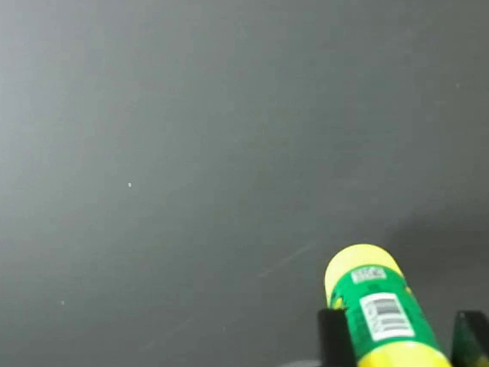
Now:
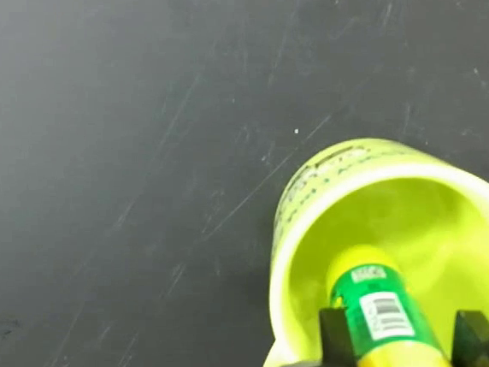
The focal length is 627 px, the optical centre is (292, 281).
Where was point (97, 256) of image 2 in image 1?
out of view
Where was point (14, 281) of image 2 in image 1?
out of view
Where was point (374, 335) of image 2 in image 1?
moved
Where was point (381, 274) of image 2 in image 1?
moved
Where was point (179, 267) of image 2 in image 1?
out of view
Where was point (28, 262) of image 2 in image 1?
out of view
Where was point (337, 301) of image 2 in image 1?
moved
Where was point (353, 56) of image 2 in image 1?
out of view
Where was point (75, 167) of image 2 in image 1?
out of view
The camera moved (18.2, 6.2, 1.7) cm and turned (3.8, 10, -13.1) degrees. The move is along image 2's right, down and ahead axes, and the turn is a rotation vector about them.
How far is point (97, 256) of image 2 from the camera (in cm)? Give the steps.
In image 1: out of view, so can't triangulate
Depth by eye ≈ 29.1 cm
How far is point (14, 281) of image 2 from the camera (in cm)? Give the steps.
In image 1: out of view, so can't triangulate
Depth by eye ≈ 29.3 cm
